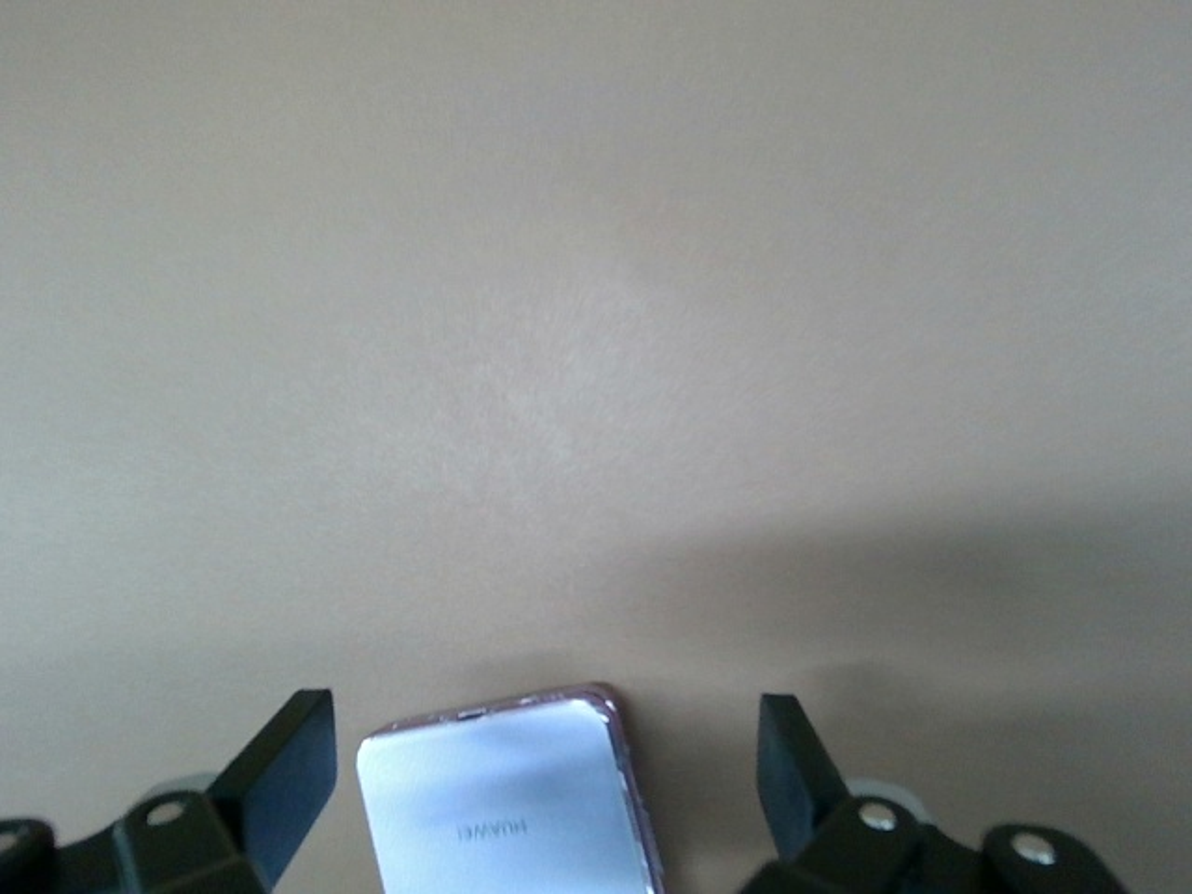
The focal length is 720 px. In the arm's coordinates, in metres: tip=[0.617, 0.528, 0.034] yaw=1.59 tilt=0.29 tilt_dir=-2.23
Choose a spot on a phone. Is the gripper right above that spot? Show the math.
Phone: pixel (507, 796)
Where the gripper would land: (579, 684)
Gap right in the picture: about -0.018 m
Gap up in the picture: about -0.028 m
Picture right, in the arm's axes = (cos(yaw), sin(yaw)) = (cos(1.59), sin(1.59)) = (-0.019, 1.000)
Picture up, in the arm's axes = (-sin(yaw), cos(yaw)) = (-1.000, -0.019)
Move = gap right * picture right + gap up * picture up = -0.018 * (-0.019, 1.000) + (-0.028) * (-1.000, -0.019) = (0.028, -0.017) m
New position = tip + move = (0.617, 0.528) + (0.028, -0.017) = (0.645, 0.511) m
Length of the move = sqrt(0.028^2 + (-0.017)^2) = 0.033 m
Lined up (within 0.02 m)? 0.033 >= 0.02, so no
